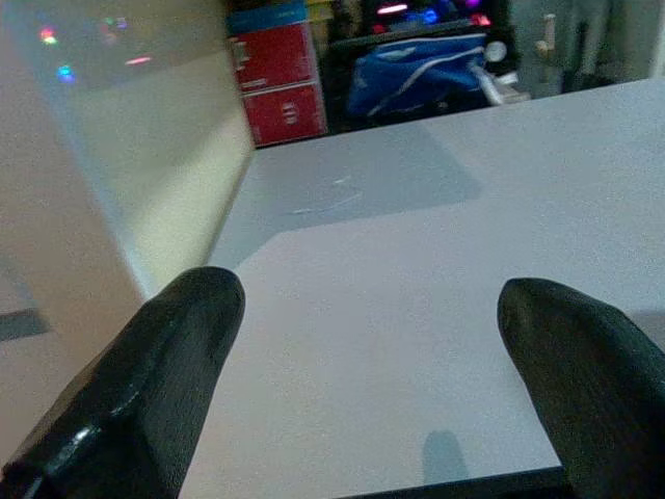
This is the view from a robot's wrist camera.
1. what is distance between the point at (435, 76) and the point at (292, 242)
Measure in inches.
About 23.0in.
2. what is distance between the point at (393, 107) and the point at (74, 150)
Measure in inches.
About 29.2in.
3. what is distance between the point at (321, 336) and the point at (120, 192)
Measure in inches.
About 7.3in.
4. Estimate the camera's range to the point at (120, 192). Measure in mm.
About 315mm.
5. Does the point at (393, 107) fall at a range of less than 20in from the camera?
Nope.
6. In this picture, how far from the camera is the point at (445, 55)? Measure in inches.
About 33.4in.
